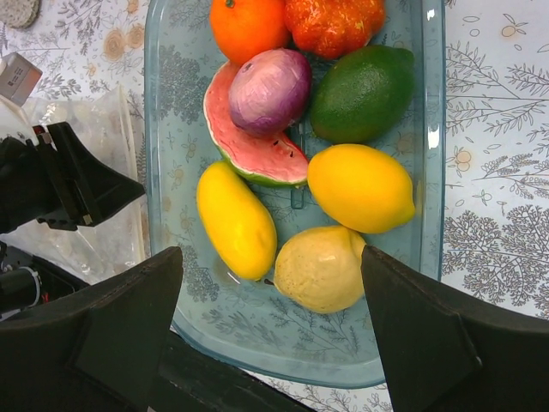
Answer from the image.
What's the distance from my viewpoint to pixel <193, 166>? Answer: 39.3cm from the camera.
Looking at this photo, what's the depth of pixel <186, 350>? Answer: Maybe 41.9cm.
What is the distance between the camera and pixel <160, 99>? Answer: About 40.7cm from the camera.
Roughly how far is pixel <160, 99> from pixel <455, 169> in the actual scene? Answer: About 33.2cm, straight-line.
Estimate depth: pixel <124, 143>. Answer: About 44.0cm.
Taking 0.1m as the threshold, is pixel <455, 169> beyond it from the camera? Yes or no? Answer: Yes.
